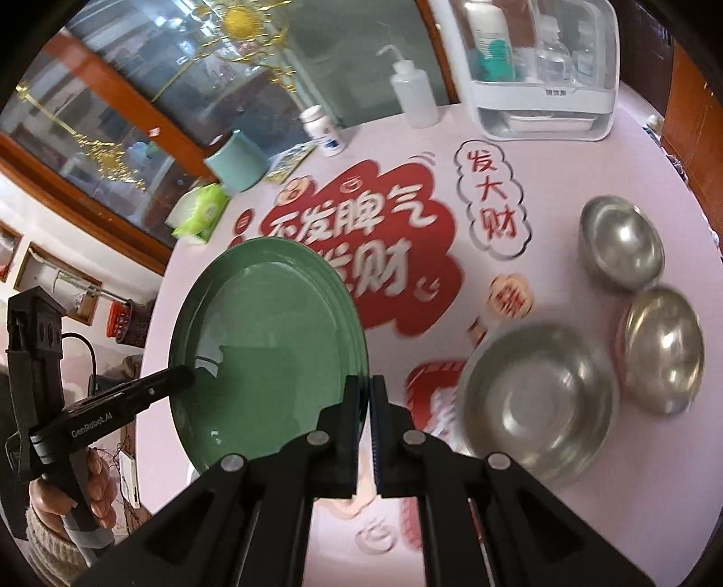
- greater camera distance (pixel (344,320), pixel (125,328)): pixel (125,328)
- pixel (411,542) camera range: 210 millimetres
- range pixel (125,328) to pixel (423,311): 1506 millimetres
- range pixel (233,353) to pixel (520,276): 285 millimetres
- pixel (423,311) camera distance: 298 millimetres
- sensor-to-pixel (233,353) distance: 173 millimetres
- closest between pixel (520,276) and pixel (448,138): pixel (520,276)
